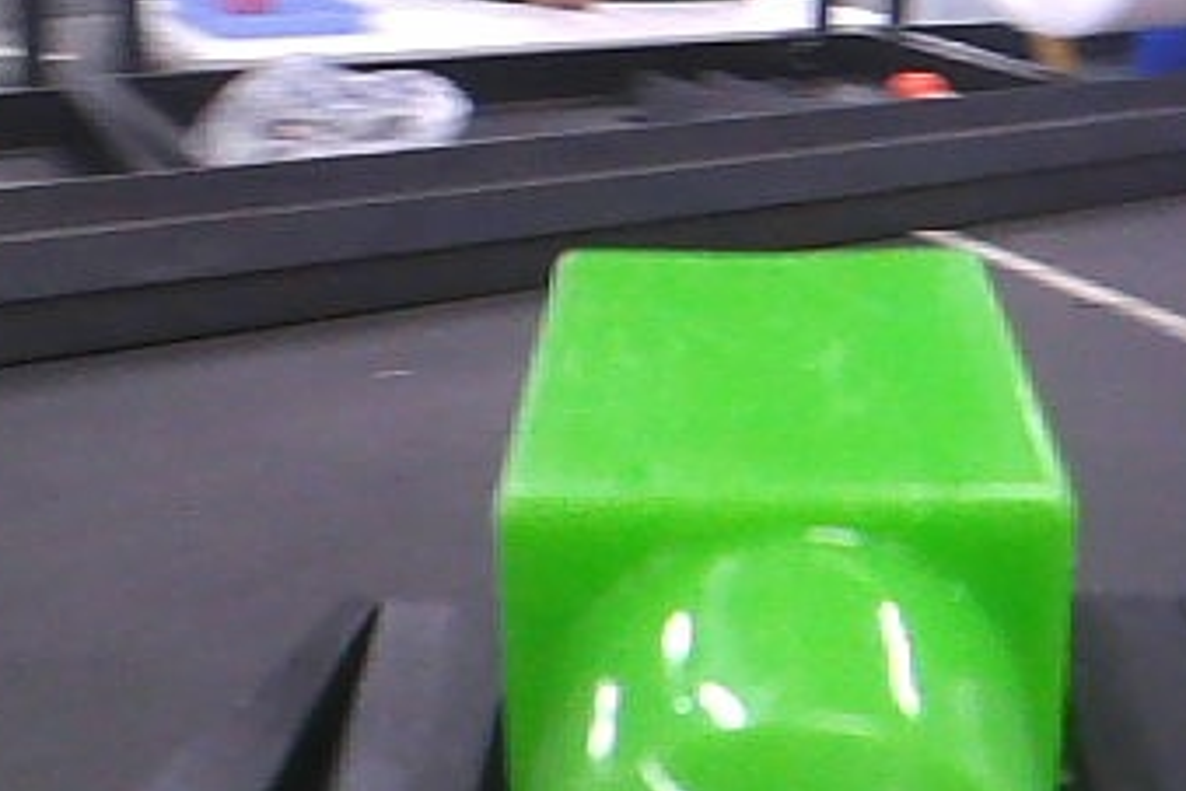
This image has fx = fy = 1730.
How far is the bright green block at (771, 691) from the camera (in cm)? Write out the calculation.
Real span ≈ 3.2 cm
Endpoints: (509, 691), (1065, 691)
Span in the image = 1065 − 509 = 556 px
Distance from the camera = focal length × real span / span in the image = 1730 × 3.2 / 556 = 10.0 cm
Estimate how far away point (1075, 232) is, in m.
1.450
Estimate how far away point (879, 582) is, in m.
0.096
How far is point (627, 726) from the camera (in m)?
0.091
